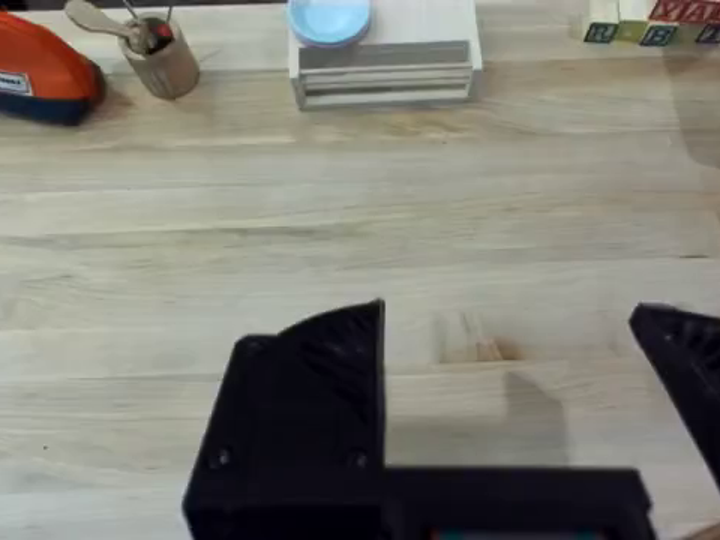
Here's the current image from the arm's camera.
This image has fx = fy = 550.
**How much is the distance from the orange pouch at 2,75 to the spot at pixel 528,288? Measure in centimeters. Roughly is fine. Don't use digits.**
fifty-four centimetres

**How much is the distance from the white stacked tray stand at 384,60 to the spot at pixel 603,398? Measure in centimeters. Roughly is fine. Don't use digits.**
thirty-eight centimetres

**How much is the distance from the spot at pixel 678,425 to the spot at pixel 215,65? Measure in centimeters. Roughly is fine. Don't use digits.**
fifty-seven centimetres

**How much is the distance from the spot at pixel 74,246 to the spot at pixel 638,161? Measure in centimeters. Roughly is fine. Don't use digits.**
fifty-six centimetres

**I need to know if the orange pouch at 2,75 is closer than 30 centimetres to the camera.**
no

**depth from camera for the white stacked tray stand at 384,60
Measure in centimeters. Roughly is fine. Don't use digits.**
fifty-four centimetres

